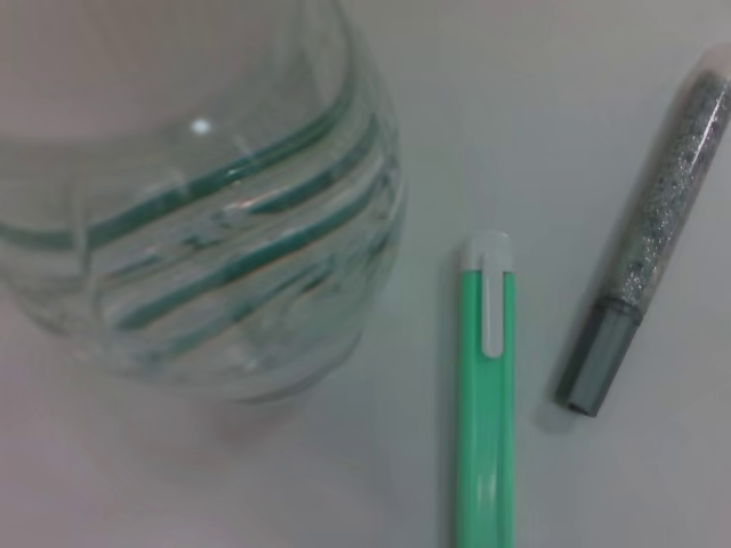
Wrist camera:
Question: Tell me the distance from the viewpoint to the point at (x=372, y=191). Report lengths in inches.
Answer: 8.4 in

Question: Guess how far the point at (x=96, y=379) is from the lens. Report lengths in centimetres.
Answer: 20.2 cm

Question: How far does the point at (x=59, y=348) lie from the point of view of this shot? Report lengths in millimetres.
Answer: 203 mm

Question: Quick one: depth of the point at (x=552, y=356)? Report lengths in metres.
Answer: 0.210 m

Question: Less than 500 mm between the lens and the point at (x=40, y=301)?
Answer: yep

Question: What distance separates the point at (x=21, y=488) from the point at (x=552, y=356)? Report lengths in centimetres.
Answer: 15.7 cm

